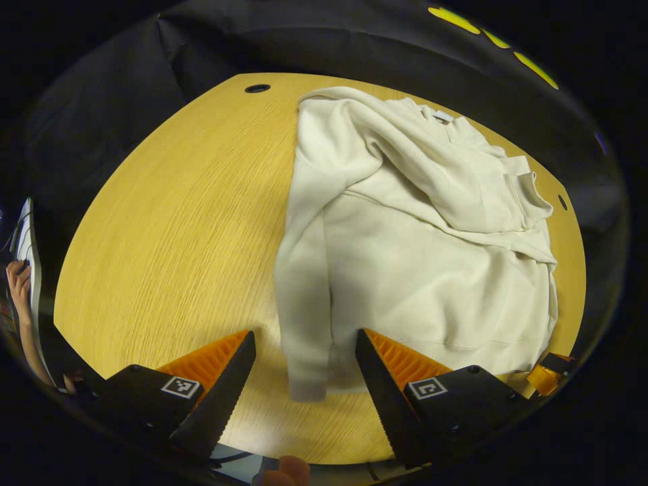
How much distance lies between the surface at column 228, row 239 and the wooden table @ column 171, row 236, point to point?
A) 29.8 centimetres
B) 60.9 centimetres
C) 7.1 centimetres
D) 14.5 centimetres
C
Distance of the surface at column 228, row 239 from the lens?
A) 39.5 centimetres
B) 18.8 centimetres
B
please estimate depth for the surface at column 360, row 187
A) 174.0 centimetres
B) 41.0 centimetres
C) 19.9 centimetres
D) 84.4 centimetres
C
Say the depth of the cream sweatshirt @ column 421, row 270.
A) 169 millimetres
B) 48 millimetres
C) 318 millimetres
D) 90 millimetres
A
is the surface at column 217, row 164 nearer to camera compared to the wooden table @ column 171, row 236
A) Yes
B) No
B
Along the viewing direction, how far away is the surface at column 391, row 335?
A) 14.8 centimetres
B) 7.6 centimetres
A
